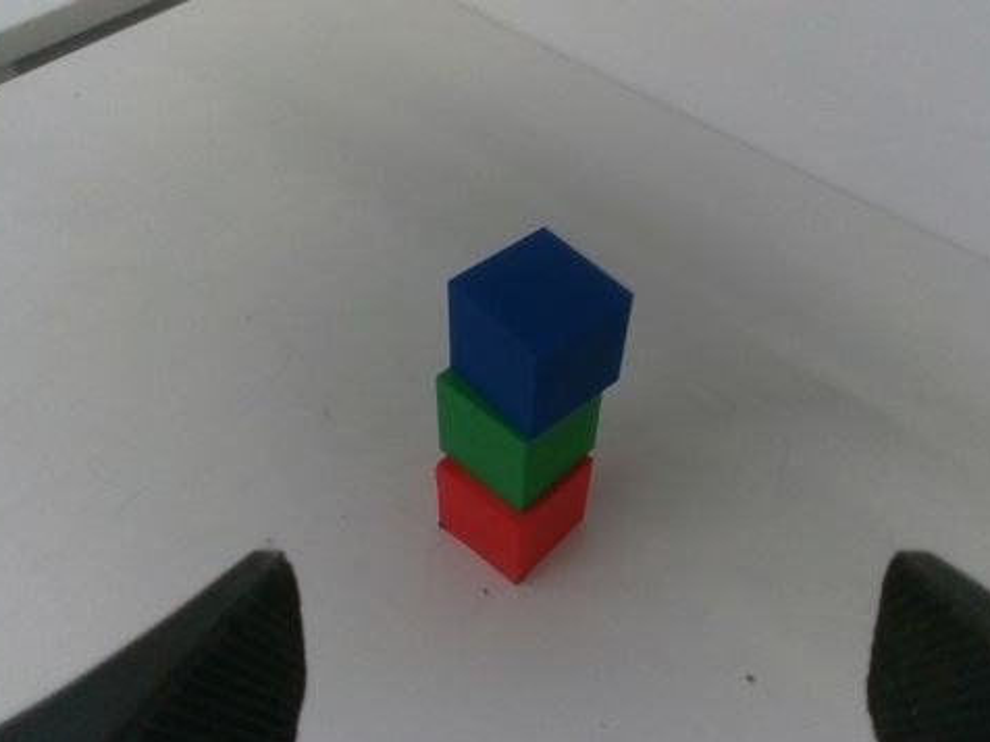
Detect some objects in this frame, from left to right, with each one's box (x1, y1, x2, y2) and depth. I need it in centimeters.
1. green cube: [437, 370, 601, 511]; 36.8 cm
2. red cube: [437, 457, 593, 584]; 40.7 cm
3. blue cube: [447, 229, 632, 439]; 32.3 cm

